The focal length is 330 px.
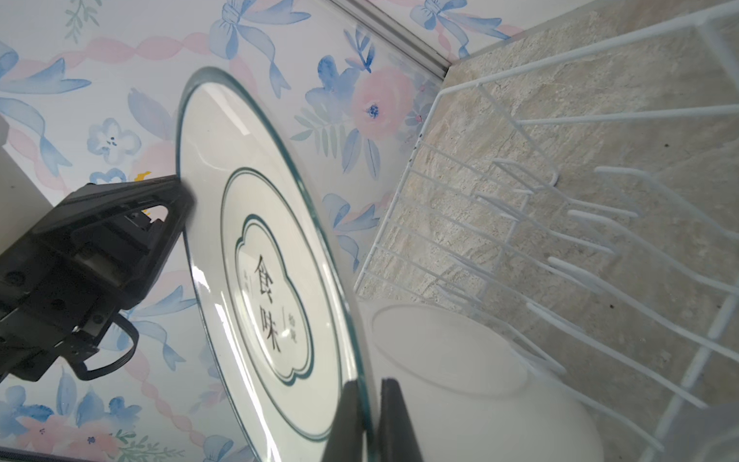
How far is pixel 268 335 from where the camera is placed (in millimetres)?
158

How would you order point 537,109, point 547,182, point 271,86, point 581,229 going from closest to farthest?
point 581,229 < point 547,182 < point 537,109 < point 271,86

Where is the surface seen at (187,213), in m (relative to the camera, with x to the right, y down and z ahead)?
(-0.108, -0.010, 0.194)

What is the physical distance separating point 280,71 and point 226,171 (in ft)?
1.762

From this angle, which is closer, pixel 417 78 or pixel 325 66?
pixel 325 66

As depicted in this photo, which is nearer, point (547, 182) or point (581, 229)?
point (581, 229)

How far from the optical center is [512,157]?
35.7cm

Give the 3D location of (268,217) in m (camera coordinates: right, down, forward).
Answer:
(-0.039, -0.005, 0.126)

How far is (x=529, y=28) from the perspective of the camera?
44.3 cm

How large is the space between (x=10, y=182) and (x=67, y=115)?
459 millimetres

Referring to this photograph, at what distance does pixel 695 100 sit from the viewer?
214mm

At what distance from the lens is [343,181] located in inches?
26.97

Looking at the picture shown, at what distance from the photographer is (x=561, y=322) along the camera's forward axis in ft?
0.797

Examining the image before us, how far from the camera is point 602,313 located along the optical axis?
22.2 centimetres

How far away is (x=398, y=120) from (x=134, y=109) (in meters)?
0.484

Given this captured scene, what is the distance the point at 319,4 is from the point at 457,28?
0.863 feet

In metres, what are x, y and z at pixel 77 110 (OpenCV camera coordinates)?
(-0.478, -0.186, 0.524)

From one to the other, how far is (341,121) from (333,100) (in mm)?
39

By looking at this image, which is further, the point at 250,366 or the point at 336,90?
the point at 336,90

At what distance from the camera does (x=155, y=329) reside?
0.649 meters

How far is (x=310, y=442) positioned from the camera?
13.2 cm

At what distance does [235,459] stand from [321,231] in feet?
2.938

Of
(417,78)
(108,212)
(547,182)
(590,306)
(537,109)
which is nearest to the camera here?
(108,212)
